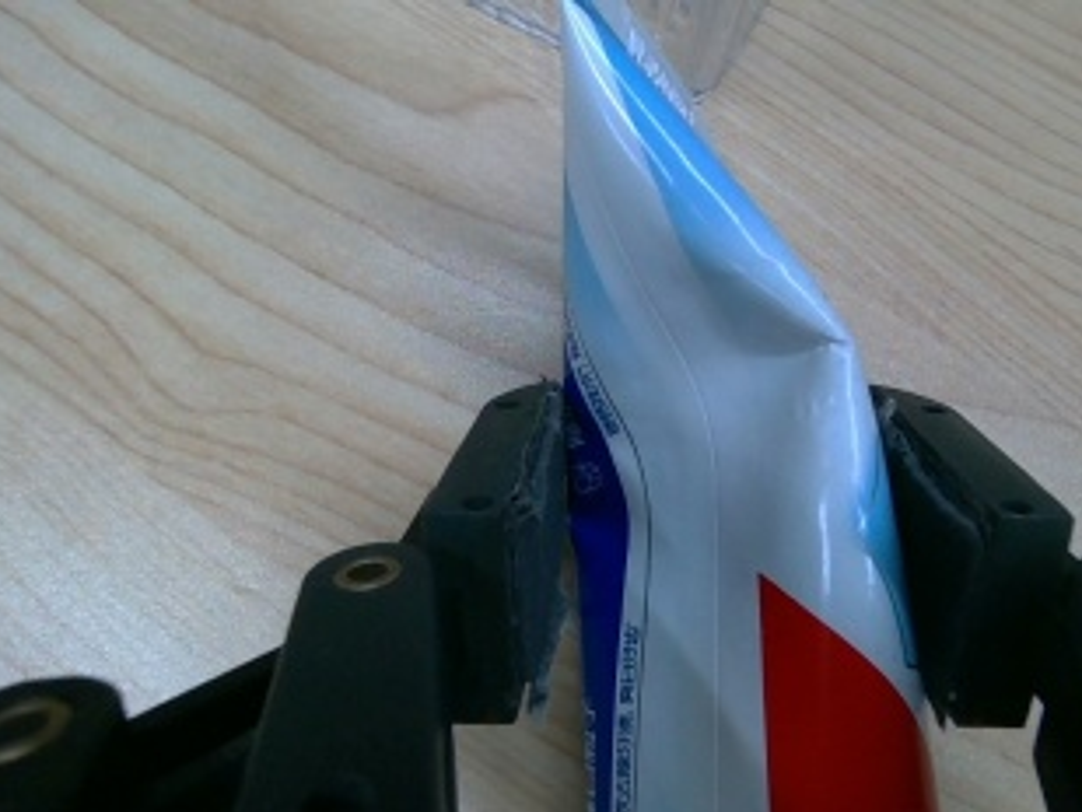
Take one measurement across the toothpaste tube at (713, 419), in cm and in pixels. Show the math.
Actual span ≈ 3.3 cm
Endpoints: (573, 428), (870, 411)
Span in pixels = √((870 − 573)² + (428 − 411)²) = 297 px
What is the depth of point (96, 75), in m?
0.13
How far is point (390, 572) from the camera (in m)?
0.07
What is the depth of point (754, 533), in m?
0.08
